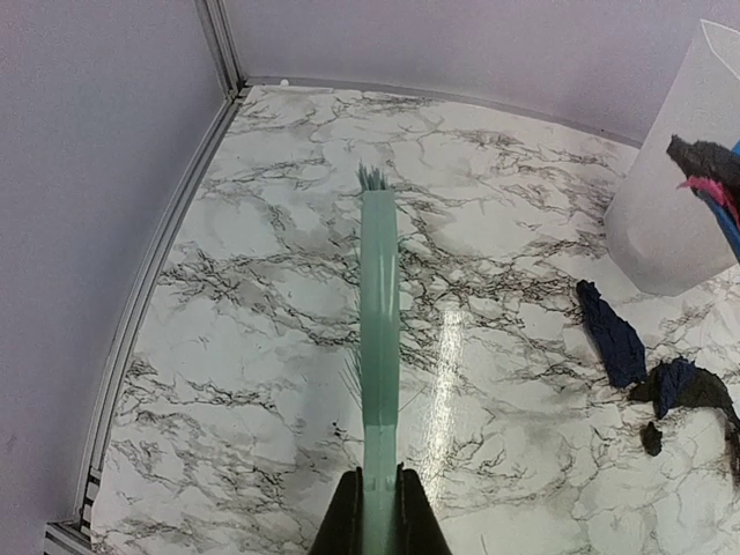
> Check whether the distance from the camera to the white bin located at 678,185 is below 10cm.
no
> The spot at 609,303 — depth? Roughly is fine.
41cm
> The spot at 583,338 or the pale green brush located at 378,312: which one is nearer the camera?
the pale green brush located at 378,312
